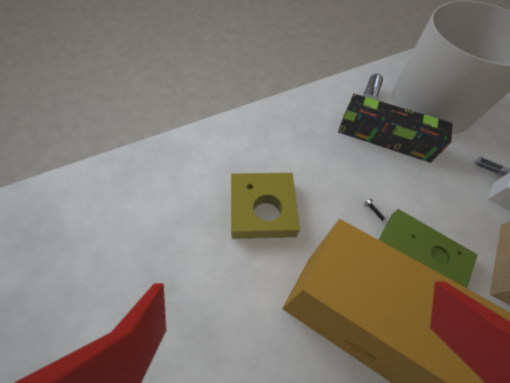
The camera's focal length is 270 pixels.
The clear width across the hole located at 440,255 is 2.0 cm.
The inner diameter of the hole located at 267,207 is 3.2 cm.
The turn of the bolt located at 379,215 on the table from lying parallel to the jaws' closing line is 58 degrees.
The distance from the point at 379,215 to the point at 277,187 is 12.1 cm.
